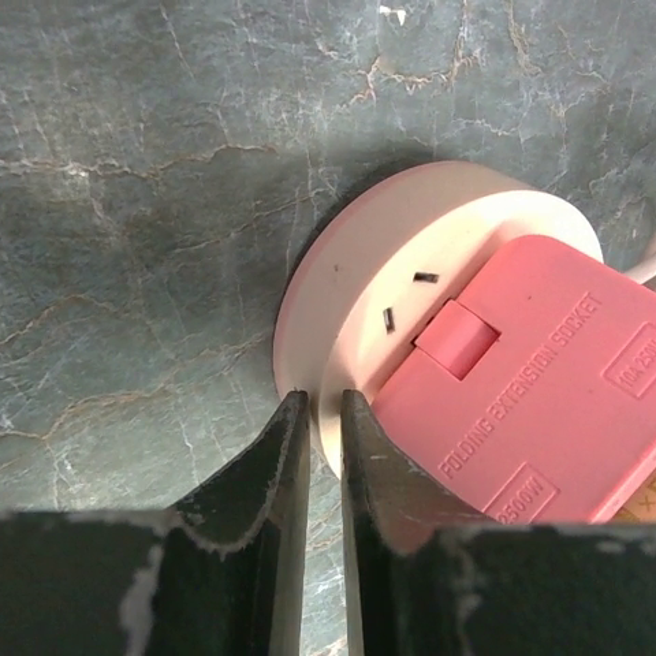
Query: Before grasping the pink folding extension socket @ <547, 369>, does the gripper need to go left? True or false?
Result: False.
